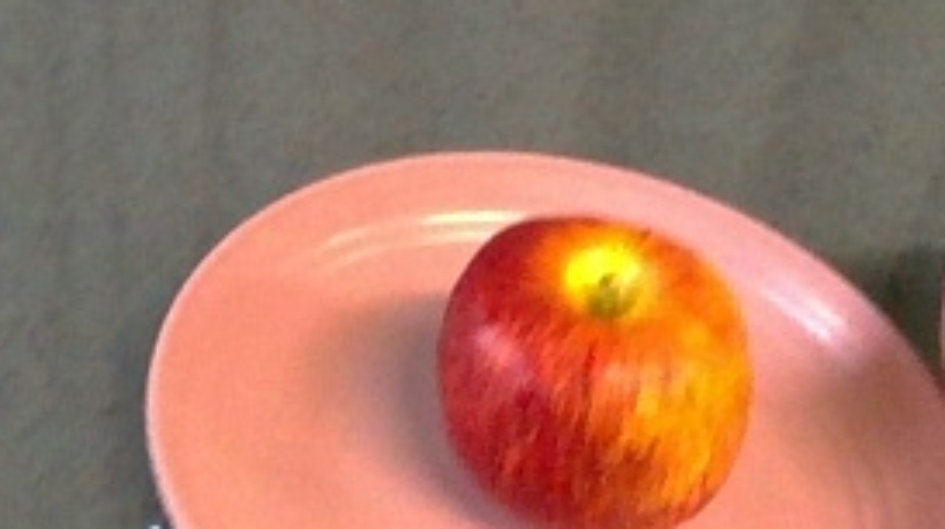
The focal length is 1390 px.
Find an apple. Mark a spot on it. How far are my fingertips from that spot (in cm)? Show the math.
Where the fingertips would meet: at (404, 407), depth ≈ 10.2 cm
Apple: at (597, 375), depth ≈ 28.6 cm
Ahead = object depth - fingertip depth = 28.6 - 10.2 = 18.4 cm
Right of the fingertips ≈ 5.6 cm
Down from the fingertips ≈ 3.2 cm
Total distance = √(ahead² + right² + down²) = √(18.4² + 5.6² + 3.2²) = 19.5 cm
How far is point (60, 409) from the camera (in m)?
0.357
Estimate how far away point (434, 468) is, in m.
0.339
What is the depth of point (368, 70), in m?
0.505
